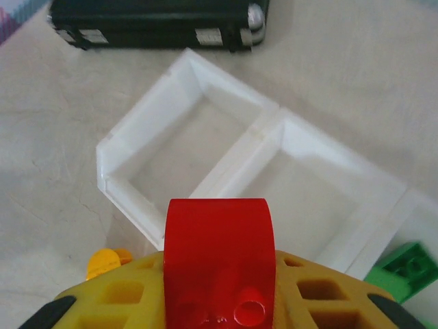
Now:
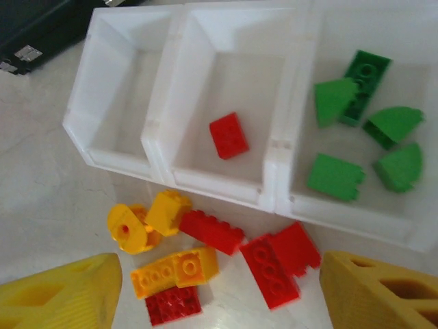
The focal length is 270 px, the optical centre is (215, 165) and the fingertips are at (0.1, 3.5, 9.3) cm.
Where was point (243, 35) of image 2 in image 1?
[320, 162]
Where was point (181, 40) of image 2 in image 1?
[261, 140]
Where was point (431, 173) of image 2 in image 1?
out of view
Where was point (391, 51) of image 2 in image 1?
out of view
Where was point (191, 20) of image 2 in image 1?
[279, 125]
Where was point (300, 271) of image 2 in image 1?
out of view
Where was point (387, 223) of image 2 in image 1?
out of view
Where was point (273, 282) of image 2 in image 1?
out of view
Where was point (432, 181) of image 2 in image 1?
out of view
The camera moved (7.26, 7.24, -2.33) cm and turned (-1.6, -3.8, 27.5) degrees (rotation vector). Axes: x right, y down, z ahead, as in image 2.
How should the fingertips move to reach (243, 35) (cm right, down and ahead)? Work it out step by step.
Match in image 1: (320, 162)
Lens distortion: small
With the camera's turn undone = (320, 162) rotated by (1.6, 3.8, -27.5) degrees = (325, 101)
Parallax in x = 325 - 243 = 82 px
Pixels from centre = 325 - 215 = 110 px
Depth = (focal length × move right - pixels from centre × move ahead) / parallax = (270 × 7.26 - 110 × (-2.33)) / 82 = (1960.2 - (-256.3)) / 82 = 2216.5 / 82 = 27.0 cm
Right of the camera ≈ 2.9 cm
Down from the camera ≈ -13.2 cm
Offset = (right, down, depth) - fingertips = (2.9, -13.2, 27.0) - (0.1, 3.5, 9.3) = (2.8, -16.7, 17.7) cm
Between the fingers? no
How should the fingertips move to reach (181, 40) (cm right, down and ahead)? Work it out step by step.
Match in image 1: (261, 140)
Lens distortion: small
With the camera's turn undone = (261, 140) rotated by (1.6, 3.8, -27.5) degrees = (260, 109)
Parallax in x = 260 - 181 = 79 px
Pixels from centre = 260 - 215 = 45 px
Depth = (focal length × move right - pixels from centre × move ahead) / parallax = (270 × 7.26 - 45 × (-2.33)) / 79 = (1960.2 - (-104.85)) / 79 = 2065.05 / 79 = 26.1 cm
Right of the camera ≈ -3.4 cm
Down from the camera ≈ -12.2 cm
Offset = (right, down, depth) - fingertips = (-3.4, -12.2, 26.1) - (0.1, 3.5, 9.3) = (-3.5, -15.7, 16.8) cm
Between the fingers? no
